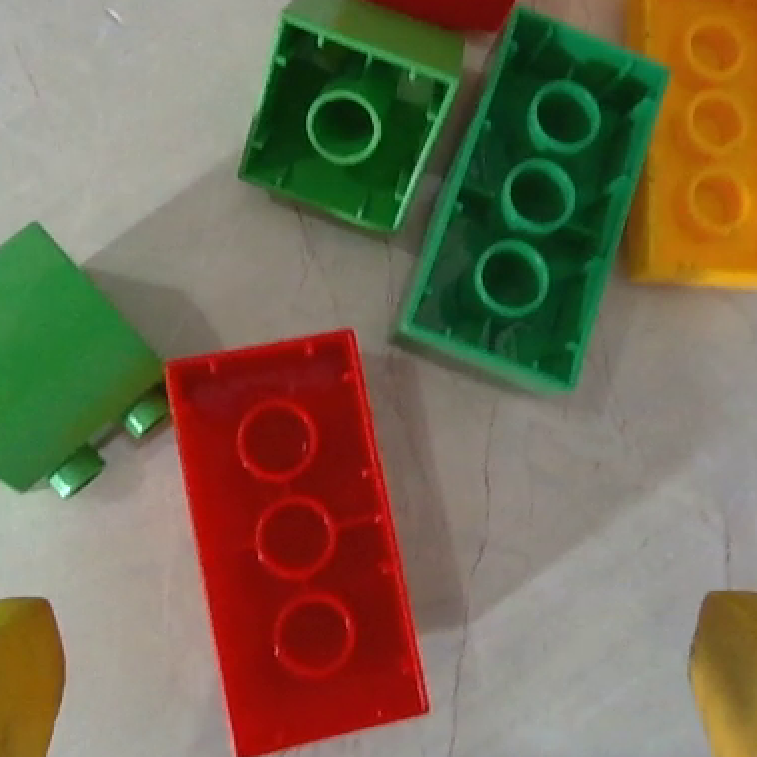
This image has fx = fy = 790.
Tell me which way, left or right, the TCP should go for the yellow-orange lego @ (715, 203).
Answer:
right
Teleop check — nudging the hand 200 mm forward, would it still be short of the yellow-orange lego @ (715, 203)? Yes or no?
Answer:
no
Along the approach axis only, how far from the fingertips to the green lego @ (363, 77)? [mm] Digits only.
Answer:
78
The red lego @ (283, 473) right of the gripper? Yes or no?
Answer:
no
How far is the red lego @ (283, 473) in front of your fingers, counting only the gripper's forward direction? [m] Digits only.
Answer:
0.038
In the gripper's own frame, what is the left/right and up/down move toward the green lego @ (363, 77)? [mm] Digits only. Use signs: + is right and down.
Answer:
-2, -54
